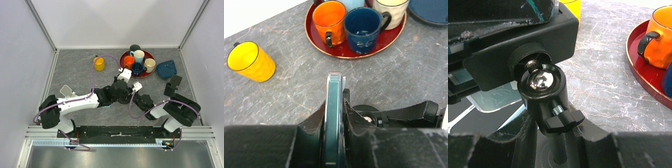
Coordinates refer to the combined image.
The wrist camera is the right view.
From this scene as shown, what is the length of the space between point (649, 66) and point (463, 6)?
0.33 m

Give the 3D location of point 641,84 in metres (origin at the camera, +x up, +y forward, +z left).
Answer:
(-0.001, 0.287, -0.145)

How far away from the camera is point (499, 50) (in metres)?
0.08

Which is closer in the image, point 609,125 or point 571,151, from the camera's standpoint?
point 571,151

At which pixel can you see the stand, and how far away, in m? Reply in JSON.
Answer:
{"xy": [546, 103], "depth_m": 0.084}

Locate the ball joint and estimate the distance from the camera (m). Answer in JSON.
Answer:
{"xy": [540, 79], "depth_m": 0.085}

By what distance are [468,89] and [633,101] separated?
0.25 m

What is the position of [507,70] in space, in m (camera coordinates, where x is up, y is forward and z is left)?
(0.008, 0.095, 0.032)

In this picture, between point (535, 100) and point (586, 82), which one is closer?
point (535, 100)

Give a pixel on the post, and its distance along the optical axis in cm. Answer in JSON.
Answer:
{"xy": [555, 148], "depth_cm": 16.0}

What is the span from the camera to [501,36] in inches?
3.30

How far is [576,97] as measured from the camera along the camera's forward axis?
0.29 m

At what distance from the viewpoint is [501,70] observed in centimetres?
9.3

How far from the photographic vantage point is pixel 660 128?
23.9 centimetres

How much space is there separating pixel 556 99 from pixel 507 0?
2.03 inches

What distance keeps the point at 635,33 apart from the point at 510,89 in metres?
0.35

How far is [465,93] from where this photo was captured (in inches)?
3.92

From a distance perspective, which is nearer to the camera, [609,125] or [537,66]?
[537,66]

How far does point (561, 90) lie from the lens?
8.4 centimetres

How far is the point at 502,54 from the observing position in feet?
0.28
